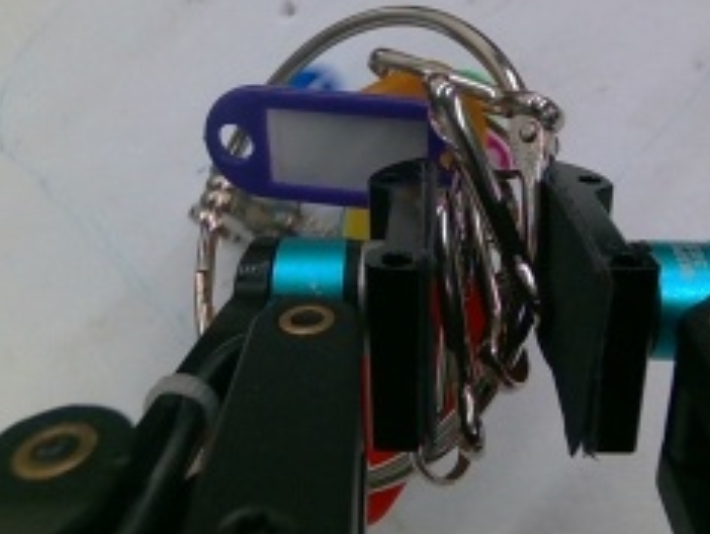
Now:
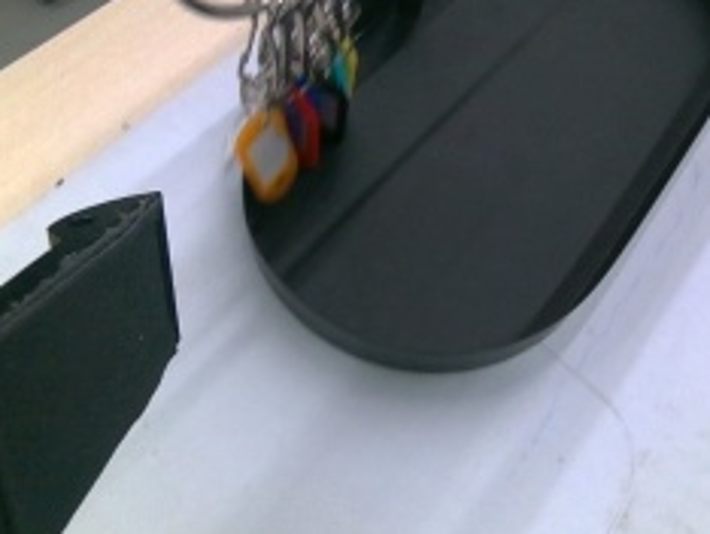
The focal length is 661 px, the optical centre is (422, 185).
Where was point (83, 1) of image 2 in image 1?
out of view
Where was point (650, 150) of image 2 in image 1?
out of view
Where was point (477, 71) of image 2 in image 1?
out of view
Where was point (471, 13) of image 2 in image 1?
out of view
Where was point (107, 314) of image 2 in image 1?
on the gripper
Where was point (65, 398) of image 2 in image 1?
on the gripper
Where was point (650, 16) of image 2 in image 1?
out of view
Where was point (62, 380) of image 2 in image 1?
on the gripper
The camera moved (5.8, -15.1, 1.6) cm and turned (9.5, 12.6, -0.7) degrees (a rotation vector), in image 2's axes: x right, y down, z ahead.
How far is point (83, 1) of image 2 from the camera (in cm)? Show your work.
In image 1: out of view, so can't triangulate
Depth: about 110.0 cm
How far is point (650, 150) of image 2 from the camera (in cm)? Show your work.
In image 1: out of view, so can't triangulate
Depth: about 30.1 cm
